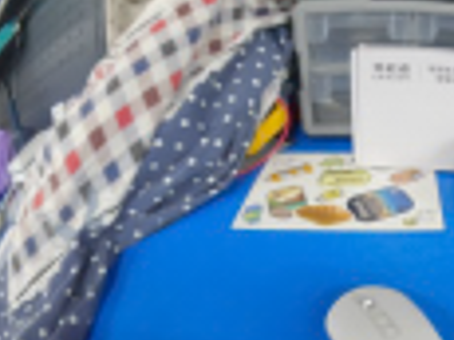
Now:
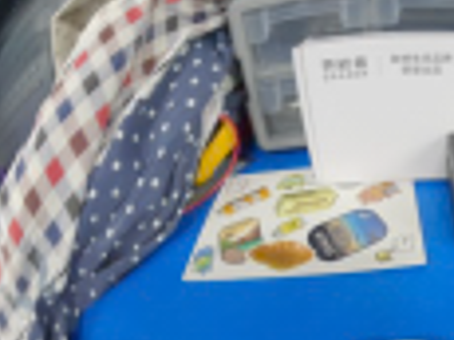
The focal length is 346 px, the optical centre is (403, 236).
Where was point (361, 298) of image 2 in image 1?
[390, 250]
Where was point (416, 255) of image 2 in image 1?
[437, 223]
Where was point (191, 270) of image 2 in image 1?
[240, 221]
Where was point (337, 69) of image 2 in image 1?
[385, 71]
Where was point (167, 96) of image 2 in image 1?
[234, 74]
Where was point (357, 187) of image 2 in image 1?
[389, 171]
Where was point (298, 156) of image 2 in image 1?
[337, 142]
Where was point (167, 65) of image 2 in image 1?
[237, 47]
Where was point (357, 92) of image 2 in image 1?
[398, 92]
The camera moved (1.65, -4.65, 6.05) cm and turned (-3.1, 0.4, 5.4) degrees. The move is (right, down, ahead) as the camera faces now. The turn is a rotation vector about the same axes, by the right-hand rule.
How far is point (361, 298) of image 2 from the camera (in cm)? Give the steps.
Match in image 1: (390, 250)
Lens distortion: small
Without the rotation = (390, 250) rotated by (3.1, -0.4, -5.4) degrees = (388, 233)
Disparity in y = 233 - 298 = -65 px
Pixels from centre = 233 - 236 = -3 px
Depth = (focal length · move down - pixels from centre · move ahead) / disparity = (346 · (-4.65) - (-3) · 6.05) / (-65) = (-1608.9 - (-18.15)) / (-65) = -1590.75 / (-65) = 24.5 cm
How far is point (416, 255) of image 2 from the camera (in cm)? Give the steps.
Match in image 1: (437, 223)
Lens distortion: small
Without the rotation = (437, 223) rotated by (3.1, -0.4, -5.4) degrees = (432, 201)
Disparity in y = 201 - 255 = -54 px
Pixels from centre = 201 - 236 = -35 px
Depth = (focal length · move down - pixels from centre · move ahead) / disparity = (346 · (-4.65) - (-35) · 6.05) / (-54) = (-1608.9 - (-211.75)) / (-54) = -1397.15 / (-54) = 25.9 cm
